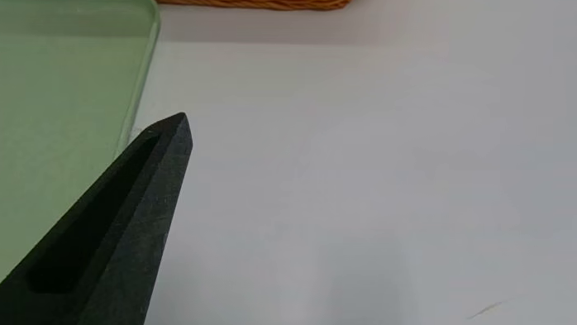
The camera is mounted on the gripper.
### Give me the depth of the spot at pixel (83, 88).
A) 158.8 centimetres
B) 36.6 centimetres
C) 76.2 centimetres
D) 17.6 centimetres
B) 36.6 centimetres

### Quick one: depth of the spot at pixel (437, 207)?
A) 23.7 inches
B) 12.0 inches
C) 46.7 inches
B) 12.0 inches

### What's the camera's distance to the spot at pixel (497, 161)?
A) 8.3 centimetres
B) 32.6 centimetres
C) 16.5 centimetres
B) 32.6 centimetres

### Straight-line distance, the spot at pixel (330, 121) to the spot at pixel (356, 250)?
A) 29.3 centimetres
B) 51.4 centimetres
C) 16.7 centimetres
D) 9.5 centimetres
D) 9.5 centimetres

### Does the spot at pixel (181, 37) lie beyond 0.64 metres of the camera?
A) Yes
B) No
B) No

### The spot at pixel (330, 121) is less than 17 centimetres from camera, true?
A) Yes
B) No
B) No

